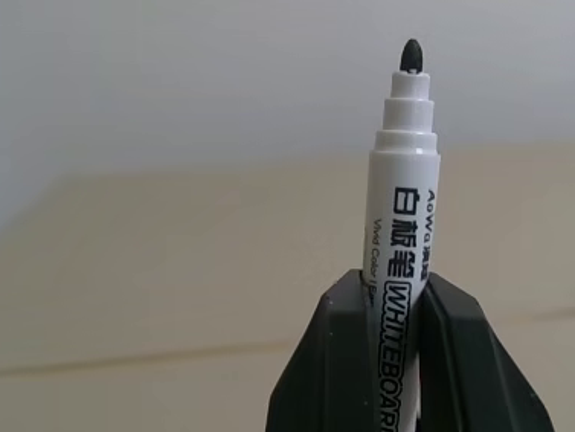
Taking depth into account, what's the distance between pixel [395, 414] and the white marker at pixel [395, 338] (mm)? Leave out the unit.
17
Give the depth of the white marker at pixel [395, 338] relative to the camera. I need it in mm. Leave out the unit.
123
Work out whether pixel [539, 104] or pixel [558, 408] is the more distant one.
pixel [539, 104]
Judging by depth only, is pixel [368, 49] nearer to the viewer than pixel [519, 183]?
No.
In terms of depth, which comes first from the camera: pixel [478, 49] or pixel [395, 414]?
pixel [395, 414]
